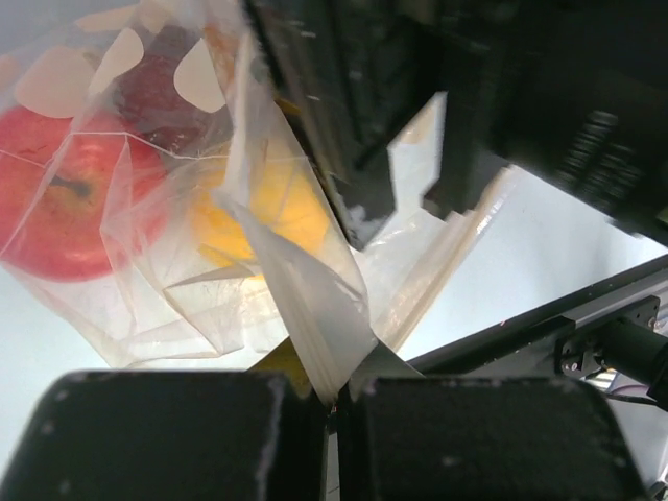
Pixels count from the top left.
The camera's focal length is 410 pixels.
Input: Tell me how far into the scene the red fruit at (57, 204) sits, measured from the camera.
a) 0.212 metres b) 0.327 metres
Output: a
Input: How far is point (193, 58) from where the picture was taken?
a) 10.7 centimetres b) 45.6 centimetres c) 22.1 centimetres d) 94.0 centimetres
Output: c
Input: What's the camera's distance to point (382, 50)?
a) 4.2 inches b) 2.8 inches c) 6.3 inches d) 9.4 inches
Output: b
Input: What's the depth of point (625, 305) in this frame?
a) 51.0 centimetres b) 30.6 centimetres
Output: a
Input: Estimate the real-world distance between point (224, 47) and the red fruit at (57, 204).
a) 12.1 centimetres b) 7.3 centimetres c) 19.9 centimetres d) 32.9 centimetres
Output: a
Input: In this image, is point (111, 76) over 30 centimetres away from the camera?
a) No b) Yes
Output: a
